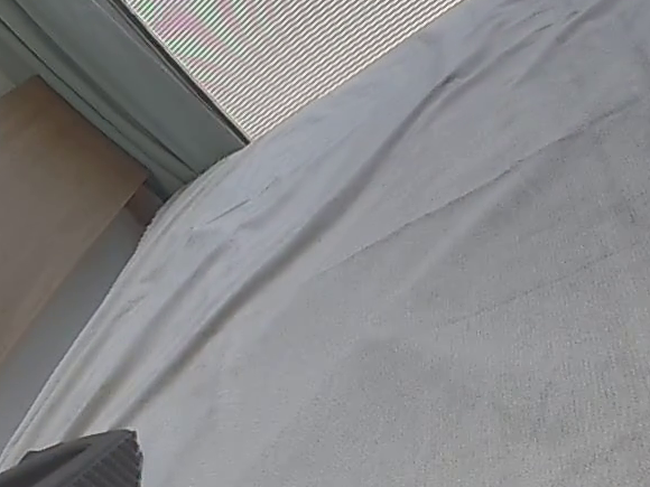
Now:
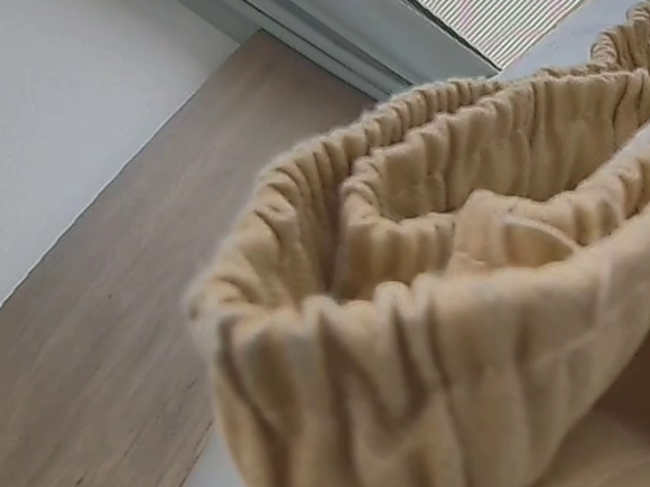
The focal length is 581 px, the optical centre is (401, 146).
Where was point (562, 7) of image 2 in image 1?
[307, 96]
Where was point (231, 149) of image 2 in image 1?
out of view
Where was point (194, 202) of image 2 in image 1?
out of view
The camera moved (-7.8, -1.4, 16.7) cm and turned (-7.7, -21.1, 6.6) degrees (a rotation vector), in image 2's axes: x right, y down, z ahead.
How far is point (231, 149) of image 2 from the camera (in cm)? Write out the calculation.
In image 1: out of view, so can't triangulate
Estimated depth: about 115.0 cm
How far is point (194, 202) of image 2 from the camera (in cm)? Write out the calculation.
In image 1: out of view, so can't triangulate
Estimated depth: about 105.2 cm
